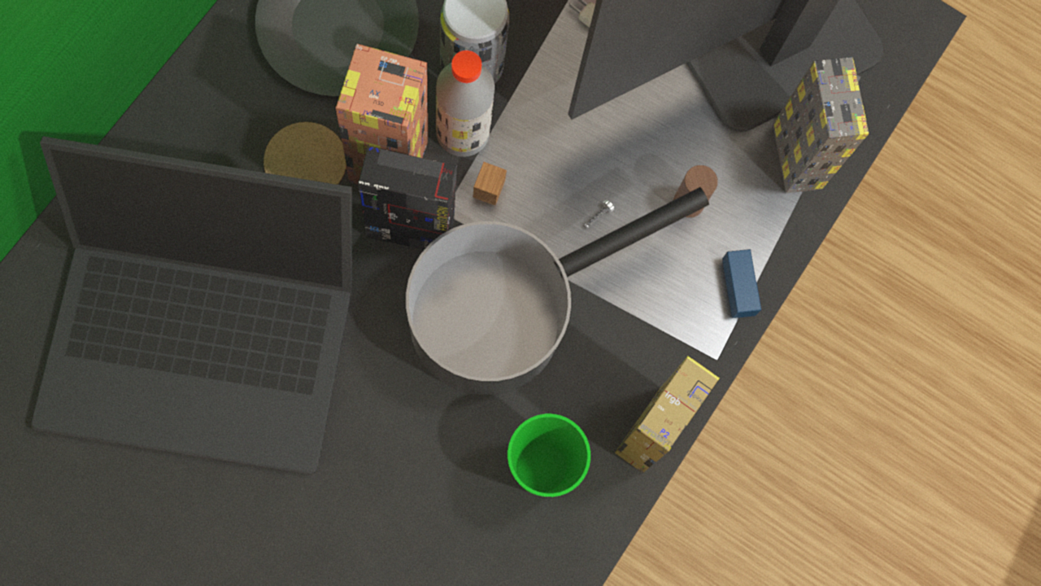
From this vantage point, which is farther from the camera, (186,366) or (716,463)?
(716,463)

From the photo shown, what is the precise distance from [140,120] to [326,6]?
0.814 ft

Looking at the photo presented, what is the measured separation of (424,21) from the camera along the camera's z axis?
5.123 feet

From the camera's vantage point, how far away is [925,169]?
8.174ft

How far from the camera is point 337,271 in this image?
142.7 cm

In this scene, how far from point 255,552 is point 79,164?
43.2 centimetres

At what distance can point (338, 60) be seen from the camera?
1538 millimetres

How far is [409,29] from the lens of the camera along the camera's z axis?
5.062 ft

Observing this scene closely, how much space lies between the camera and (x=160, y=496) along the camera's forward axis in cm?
140.4

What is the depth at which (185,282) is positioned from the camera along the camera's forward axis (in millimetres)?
1451

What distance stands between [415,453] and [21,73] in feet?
1.791

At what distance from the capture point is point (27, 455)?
140.7cm

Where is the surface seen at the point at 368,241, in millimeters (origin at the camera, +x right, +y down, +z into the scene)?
(-168, -57, 1489)

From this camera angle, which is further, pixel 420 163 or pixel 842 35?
pixel 842 35

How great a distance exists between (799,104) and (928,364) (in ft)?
3.574

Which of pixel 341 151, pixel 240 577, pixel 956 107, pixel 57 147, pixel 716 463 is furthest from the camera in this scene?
pixel 956 107

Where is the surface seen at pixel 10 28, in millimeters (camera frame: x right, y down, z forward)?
(-457, -237, 1206)
